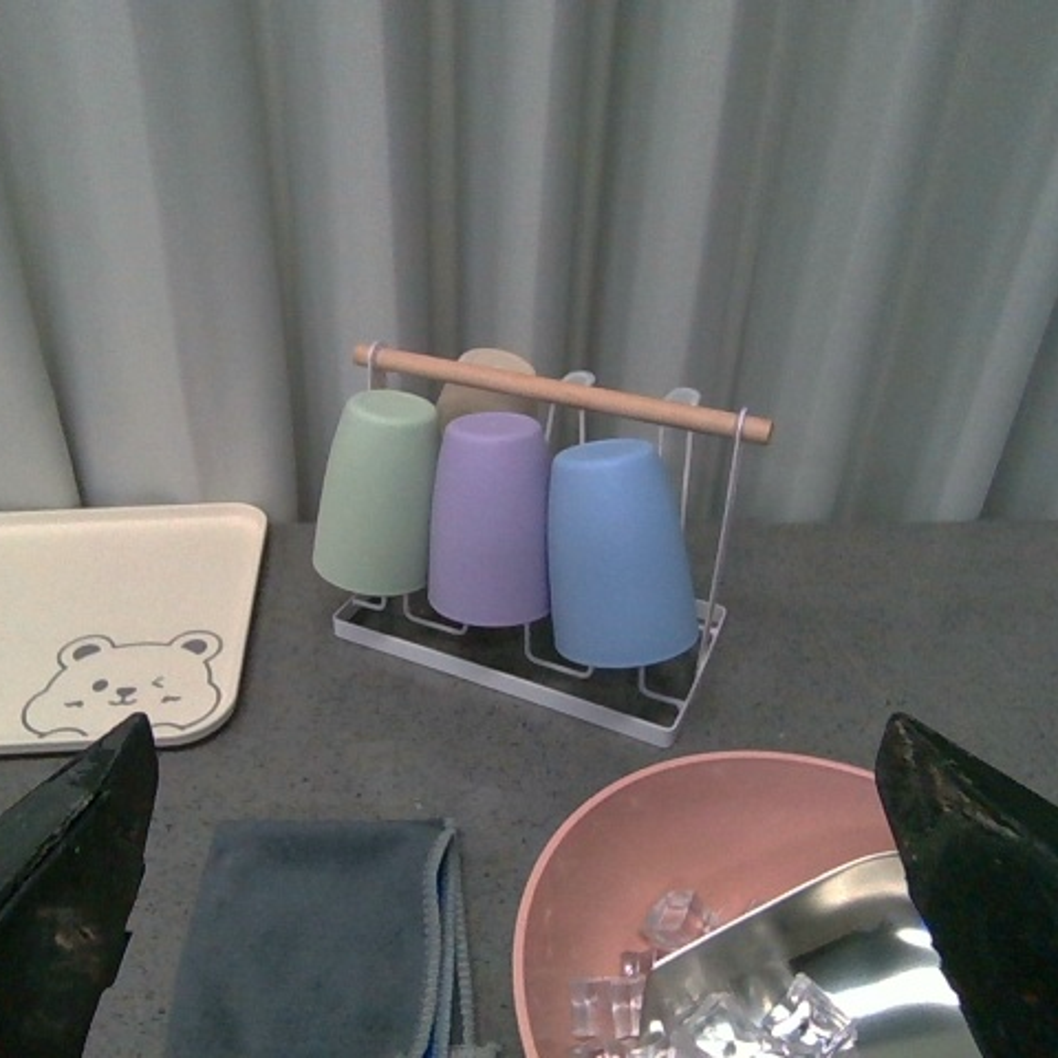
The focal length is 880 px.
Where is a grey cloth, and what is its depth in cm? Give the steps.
Position in the image: (327, 937)
Opposite edges: (188, 938), (466, 938)
Apparent size = 466 - 188 = 278 px
Actual size: about 12.4 cm
Depth = focal length * actual size / apparent size = 880 * 12.4 / 278 = 39.3 cm
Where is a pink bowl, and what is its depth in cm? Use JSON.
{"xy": [739, 827], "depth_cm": 36.2}
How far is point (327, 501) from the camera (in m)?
0.54
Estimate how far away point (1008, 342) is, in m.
0.65
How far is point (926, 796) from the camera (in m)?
0.09
